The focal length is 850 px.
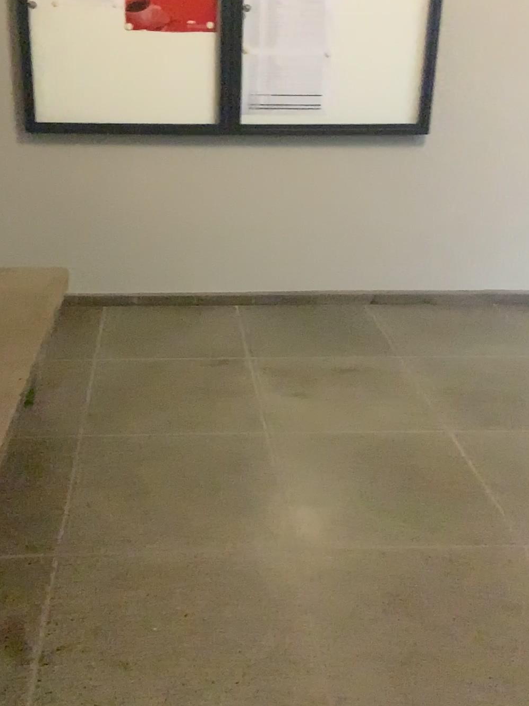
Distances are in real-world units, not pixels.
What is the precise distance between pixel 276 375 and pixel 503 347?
1102 mm

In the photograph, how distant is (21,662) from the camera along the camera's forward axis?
2.01 m

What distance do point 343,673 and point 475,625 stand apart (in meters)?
0.39

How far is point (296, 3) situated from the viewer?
12.6ft

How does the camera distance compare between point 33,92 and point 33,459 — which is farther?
point 33,92

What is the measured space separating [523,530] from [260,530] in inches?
31.1

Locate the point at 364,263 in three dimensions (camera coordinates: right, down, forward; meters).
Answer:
(0.52, -0.47, 4.40)

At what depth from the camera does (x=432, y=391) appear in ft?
11.5

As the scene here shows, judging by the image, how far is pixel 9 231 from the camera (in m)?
4.12

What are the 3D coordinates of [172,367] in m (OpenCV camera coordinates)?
(-0.39, 0.06, 3.63)

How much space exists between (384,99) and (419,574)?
2.49 meters

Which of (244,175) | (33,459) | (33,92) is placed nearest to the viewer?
(33,459)

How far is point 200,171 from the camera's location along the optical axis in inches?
162

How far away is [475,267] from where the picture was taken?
446 cm

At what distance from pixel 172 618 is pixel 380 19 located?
2.93m

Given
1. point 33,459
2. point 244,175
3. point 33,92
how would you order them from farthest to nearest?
point 244,175 > point 33,92 > point 33,459

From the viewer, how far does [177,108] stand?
398cm

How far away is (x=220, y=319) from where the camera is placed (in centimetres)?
417

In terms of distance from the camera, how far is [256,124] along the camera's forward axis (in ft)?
13.2

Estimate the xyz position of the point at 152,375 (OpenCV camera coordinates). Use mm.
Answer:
(-469, 92, 3544)

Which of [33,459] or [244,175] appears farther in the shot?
[244,175]

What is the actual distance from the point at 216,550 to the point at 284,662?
0.48m
